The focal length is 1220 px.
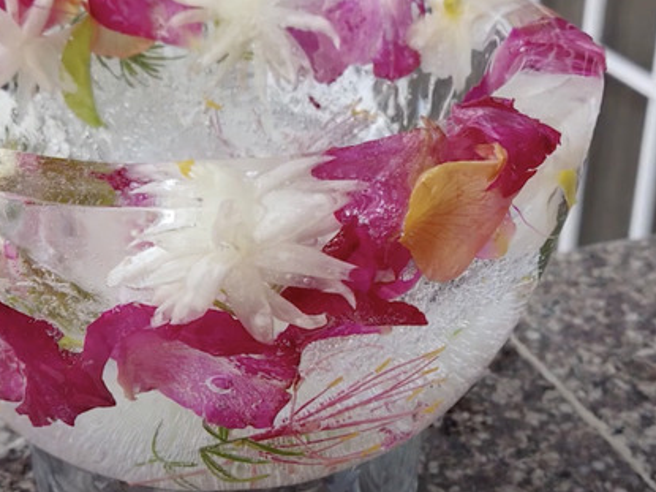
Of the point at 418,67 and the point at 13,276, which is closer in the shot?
the point at 13,276

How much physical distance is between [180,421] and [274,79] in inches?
8.4

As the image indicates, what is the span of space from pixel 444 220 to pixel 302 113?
21cm

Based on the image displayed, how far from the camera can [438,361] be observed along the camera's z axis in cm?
39

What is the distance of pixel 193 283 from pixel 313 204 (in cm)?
4

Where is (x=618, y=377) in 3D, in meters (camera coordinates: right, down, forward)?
(0.14, 0.06, 0.61)

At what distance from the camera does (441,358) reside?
0.39 meters

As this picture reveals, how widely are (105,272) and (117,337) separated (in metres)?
0.02

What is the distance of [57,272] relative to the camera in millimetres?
348

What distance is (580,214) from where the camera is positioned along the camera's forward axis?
160cm

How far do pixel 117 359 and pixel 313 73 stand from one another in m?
0.22

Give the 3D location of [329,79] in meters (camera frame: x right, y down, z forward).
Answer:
(0.00, -0.07, 0.54)

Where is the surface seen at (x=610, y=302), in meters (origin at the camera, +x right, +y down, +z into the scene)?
(0.15, 0.03, 0.67)

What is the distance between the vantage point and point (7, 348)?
37cm

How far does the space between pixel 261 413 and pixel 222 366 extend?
0.9 inches

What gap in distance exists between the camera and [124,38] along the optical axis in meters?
0.52

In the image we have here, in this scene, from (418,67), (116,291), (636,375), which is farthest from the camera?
(636,375)

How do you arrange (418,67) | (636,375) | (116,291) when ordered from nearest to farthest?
(116,291) < (418,67) < (636,375)

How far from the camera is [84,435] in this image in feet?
1.28

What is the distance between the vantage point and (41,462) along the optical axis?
18.3 inches

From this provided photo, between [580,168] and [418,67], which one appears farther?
[418,67]

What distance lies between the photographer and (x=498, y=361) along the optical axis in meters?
0.63
